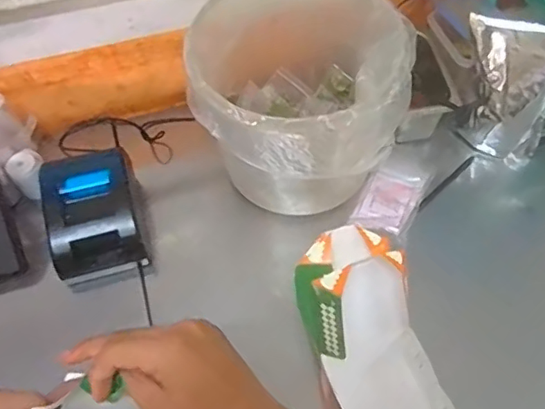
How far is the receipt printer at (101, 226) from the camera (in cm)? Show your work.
Edge pixels: (80, 155), (104, 278)
Real size ≈ 17.0 cm
Size in the image = √((104 - 80)² + (278 - 155)²) = 125 px
Focal length ≈ 550 px
Distance from the camera = focal length · real size / size in the image = 550 · 17.0 / 125 = 74.8 cm
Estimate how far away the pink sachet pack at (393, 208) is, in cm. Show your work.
Edge pixels: (403, 170), (376, 231)
Real size ≈ 9.4 cm
Size in the image = √((403 - 376)² + (231 - 170)²) = 67 px
Distance from the camera = focal length · real size / size in the image = 550 · 9.4 / 67 = 77.2 cm
